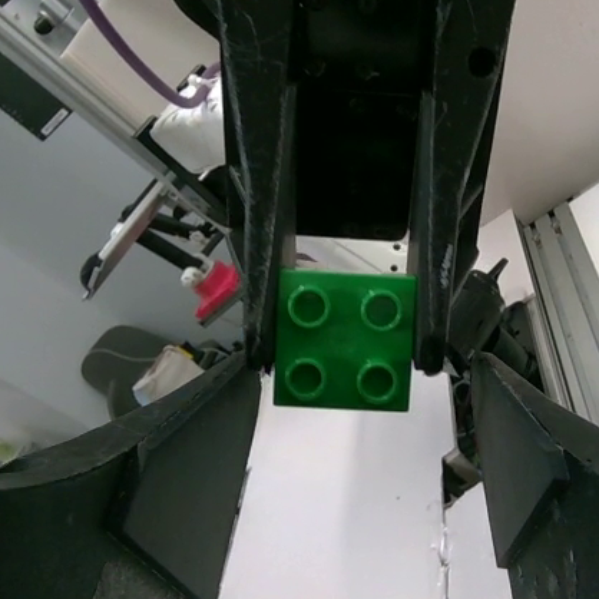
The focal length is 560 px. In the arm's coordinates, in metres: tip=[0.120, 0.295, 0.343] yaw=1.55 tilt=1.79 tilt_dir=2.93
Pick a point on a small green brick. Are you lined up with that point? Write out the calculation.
Small green brick: pixel (346, 324)
Going straight down, the gripper lands at: (363, 364)
Offset right in the image: about 0.013 m (as if seen from straight overhead; perspective puts the point's pixel left of the landing spot)
Offset up in the image: about -0.013 m (as if seen from straight overhead; perspective puts the point's pixel above the landing spot)
Image right, in the arm's axes = (cos(yaw), sin(yaw)) = (cos(1.55), sin(1.55)) = (0.021, 1.000)
Image up, in the arm's axes = (-sin(yaw), cos(yaw)) = (-1.000, 0.021)
Move = offset right * image right + offset up * image up = 0.013 * (0.021, 1.000) + (-0.013) * (-1.000, 0.021) = (0.013, 0.013) m
New position = tip + move = (0.120, 0.295) + (0.013, 0.013) = (0.133, 0.308) m
Distance to move = sqrt(0.013^2 + 0.013^2) = 0.018 m
Lined up (within 0.02 m)? 0.018 < 0.02, so yes
